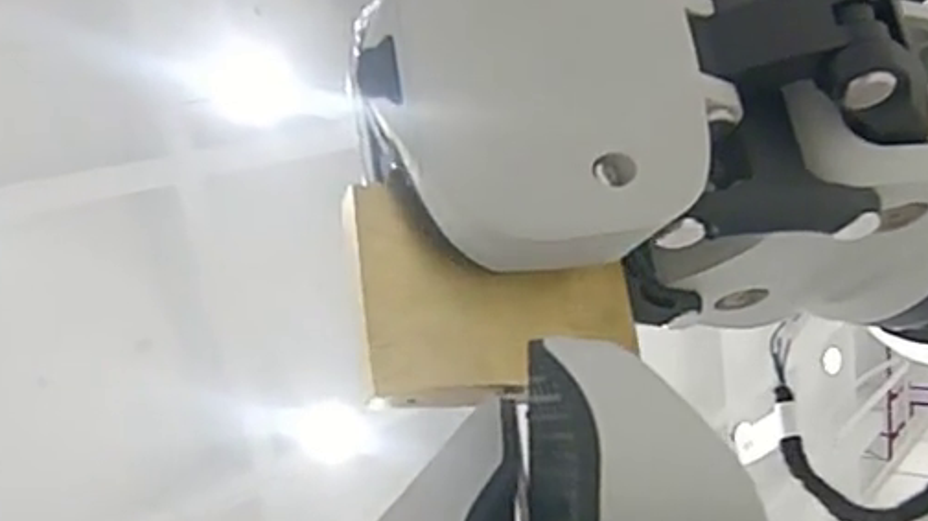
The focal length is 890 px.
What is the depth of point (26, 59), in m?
2.65
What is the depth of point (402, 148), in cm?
13.2
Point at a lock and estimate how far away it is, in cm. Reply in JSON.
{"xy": [455, 319], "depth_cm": 13.8}
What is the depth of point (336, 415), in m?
3.58
